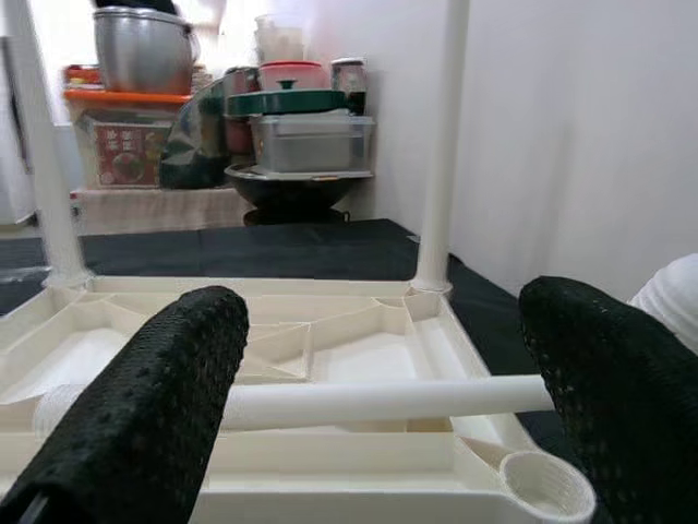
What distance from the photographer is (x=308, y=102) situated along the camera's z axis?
93.0cm

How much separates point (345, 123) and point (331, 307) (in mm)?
563

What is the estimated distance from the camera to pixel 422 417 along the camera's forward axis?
0.28 meters

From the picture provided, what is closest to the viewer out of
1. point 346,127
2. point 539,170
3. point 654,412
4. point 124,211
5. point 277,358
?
point 654,412

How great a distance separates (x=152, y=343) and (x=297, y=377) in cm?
28.3

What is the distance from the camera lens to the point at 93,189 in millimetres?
1172

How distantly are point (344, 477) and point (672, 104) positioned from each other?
44.1 centimetres

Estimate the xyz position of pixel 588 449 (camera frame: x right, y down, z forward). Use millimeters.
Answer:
(40, 32, 76)

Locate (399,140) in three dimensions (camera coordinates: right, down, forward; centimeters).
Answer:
(8.9, -23.7, 87.7)

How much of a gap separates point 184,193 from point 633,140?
3.392 ft

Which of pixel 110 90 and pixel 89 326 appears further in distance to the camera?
pixel 110 90

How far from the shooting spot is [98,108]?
110.0cm

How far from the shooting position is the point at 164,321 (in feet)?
0.26

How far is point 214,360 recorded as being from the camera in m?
0.08

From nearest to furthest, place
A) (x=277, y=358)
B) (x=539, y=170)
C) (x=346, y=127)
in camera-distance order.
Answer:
(x=277, y=358) < (x=539, y=170) < (x=346, y=127)

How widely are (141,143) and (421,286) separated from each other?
0.94 meters

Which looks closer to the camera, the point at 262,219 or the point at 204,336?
the point at 204,336

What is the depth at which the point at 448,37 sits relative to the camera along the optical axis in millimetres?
429

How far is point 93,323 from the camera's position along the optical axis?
46.2cm

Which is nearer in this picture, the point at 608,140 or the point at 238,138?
the point at 608,140

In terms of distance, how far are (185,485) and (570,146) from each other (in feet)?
1.85

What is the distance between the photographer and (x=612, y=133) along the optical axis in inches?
18.75

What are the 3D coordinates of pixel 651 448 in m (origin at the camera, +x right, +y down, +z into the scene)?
(0.042, 0.026, 0.062)
